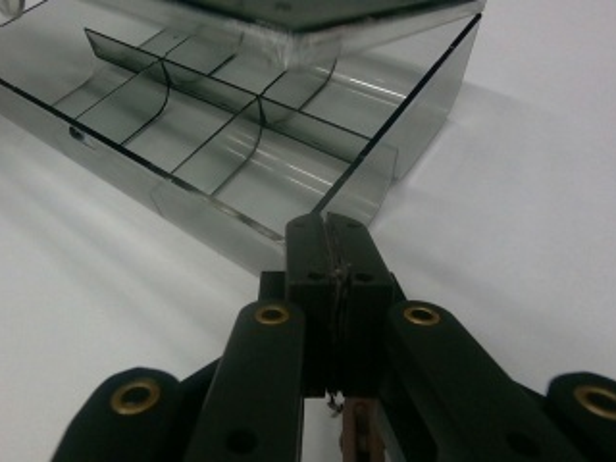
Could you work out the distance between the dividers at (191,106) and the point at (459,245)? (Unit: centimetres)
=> ~13.8 centimeters
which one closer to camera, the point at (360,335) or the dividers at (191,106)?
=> The point at (360,335)
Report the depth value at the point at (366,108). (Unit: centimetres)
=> ~19.7 centimeters
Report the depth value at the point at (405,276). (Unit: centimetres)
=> ~14.8 centimeters
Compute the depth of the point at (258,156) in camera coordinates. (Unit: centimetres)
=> ~18.3 centimeters
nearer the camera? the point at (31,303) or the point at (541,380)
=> The point at (541,380)
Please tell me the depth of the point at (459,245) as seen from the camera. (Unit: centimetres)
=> ~15.4 centimeters
